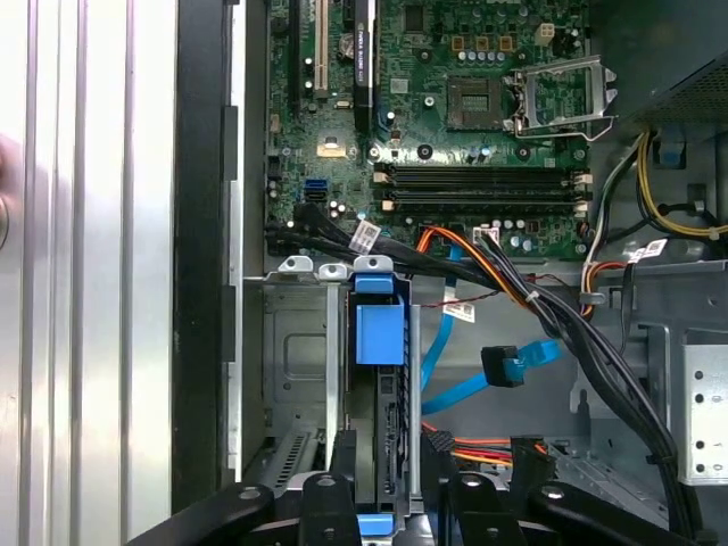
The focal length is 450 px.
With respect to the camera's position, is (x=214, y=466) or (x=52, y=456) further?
(x=52, y=456)

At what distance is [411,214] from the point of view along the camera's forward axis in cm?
33.6

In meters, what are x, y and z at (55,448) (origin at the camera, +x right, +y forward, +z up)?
(-0.244, 0.356, -0.136)

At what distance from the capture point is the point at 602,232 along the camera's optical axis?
33.6cm

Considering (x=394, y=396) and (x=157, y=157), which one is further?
(x=157, y=157)

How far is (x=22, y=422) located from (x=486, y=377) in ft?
1.19

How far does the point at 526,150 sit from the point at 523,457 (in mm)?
241

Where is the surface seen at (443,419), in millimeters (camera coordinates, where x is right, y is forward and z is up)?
(64, 354, -111)

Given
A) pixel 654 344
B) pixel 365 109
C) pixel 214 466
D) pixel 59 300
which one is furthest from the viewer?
pixel 59 300

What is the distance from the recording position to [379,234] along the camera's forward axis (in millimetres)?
273

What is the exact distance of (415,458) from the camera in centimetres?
20.5

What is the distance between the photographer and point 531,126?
0.34 m

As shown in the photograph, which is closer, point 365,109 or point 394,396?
point 394,396

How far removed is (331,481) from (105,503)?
33.7 centimetres

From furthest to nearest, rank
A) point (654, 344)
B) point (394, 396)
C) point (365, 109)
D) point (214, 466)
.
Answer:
point (654, 344) > point (365, 109) > point (394, 396) > point (214, 466)

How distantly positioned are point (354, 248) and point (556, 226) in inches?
6.58

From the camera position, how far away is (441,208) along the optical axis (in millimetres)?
325

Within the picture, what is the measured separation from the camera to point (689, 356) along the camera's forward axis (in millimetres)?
194

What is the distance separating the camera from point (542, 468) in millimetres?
175

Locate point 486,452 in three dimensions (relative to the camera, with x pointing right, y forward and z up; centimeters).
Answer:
(6.8, 24.6, -9.5)

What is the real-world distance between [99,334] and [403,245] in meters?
0.26

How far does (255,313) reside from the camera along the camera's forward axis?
0.33 metres

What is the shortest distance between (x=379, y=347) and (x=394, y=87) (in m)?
0.23
